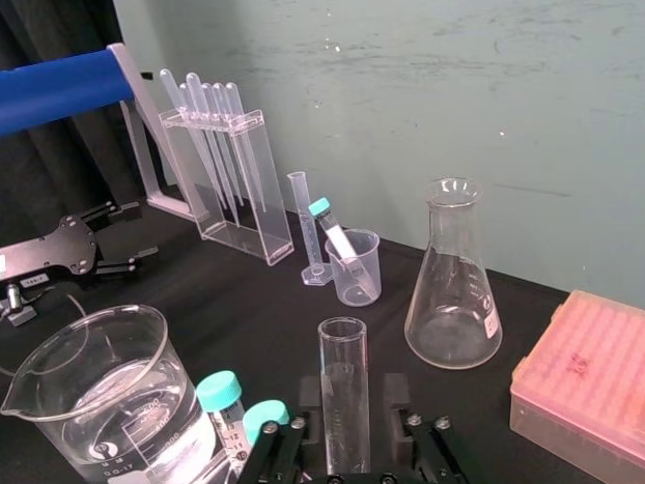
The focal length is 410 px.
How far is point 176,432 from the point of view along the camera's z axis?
0.268 metres

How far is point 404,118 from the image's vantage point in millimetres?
744

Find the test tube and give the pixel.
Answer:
[343, 349]

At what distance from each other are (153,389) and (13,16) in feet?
3.049

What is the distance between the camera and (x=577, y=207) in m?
0.607

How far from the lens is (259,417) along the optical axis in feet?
0.617

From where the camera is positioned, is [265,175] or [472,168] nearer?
[265,175]

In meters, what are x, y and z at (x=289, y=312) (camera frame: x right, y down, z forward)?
(-0.036, 0.078, 0.450)

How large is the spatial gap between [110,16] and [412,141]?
850mm

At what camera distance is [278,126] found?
100.6 cm

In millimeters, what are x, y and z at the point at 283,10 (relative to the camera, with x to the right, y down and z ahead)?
(-78, -464, 820)

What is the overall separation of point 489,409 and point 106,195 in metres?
1.034

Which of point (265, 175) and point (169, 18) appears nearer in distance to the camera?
point (265, 175)

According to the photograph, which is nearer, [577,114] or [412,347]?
[412,347]

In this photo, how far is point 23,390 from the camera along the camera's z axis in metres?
0.246

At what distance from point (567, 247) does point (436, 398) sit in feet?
1.490

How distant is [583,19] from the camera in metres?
0.498

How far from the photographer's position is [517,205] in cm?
67.1
